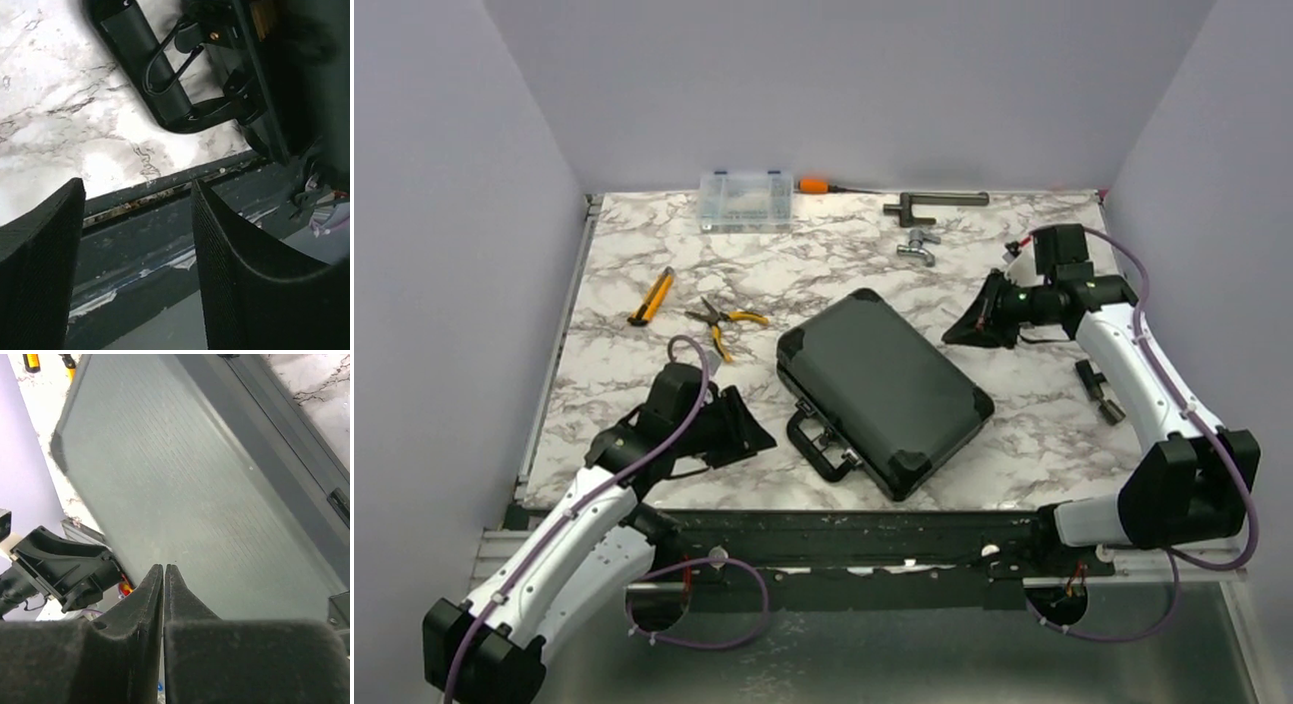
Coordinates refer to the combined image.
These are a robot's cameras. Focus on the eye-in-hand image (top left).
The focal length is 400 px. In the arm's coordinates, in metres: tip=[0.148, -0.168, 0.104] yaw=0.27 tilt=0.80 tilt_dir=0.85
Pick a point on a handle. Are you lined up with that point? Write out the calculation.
Handle: pixel (142, 40)
Going straight down, the gripper lands at: (25, 110)
Gap right in the image ≈ 0.062 m
Gap up in the image ≈ 0.032 m
Image right, in the arm's axes = (cos(yaw), sin(yaw)) = (cos(0.27), sin(0.27)) = (0.964, 0.267)
Image up, in the arm's axes = (-sin(yaw), cos(yaw)) = (-0.267, 0.964)
Move = gap right × image right + gap up × image up = 0.062 × (0.964, 0.267) + 0.032 × (-0.267, 0.964) = (0.051, 0.047) m
Target = tip + move = (0.148, -0.168) + (0.051, 0.047) = (0.199, -0.121) m
Length of the move = √(0.051² + 0.047²) = 0.069 m
Lined up (within 0.02 m)? 0.069 ≥ 0.02, so no
